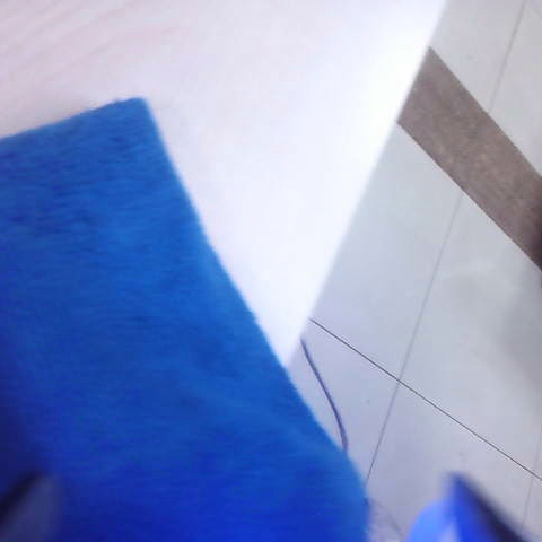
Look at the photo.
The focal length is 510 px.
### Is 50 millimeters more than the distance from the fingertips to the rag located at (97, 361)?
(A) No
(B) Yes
A

